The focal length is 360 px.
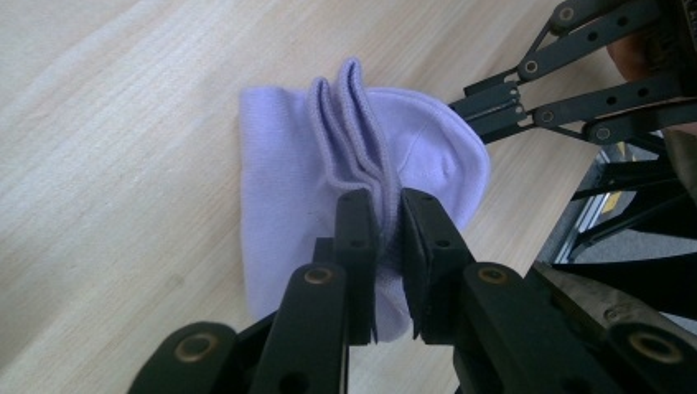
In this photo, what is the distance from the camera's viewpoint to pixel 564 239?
1082mm

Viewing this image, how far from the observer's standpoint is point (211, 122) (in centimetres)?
14.0

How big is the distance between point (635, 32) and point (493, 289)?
135 millimetres

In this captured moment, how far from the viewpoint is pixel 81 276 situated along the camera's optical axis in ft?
0.406

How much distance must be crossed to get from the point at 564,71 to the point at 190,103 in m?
0.223

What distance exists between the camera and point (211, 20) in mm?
139

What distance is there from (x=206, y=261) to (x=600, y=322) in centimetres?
39.8

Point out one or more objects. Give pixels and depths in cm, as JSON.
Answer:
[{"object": "lilac sock", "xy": [363, 172], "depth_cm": 11.0}]

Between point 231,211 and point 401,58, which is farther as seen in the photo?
point 401,58

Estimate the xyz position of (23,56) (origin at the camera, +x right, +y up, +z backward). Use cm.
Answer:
(-10.6, 4.6, -11.6)

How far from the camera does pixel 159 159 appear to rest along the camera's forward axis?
133 millimetres

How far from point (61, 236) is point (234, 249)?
0.187ft

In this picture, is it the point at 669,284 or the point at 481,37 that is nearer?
the point at 481,37

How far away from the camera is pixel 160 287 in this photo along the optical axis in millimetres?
134

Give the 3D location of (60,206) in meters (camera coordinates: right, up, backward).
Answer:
(-0.098, -0.003, -0.121)

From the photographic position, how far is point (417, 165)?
0.150 metres

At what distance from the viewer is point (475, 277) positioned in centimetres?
6.9
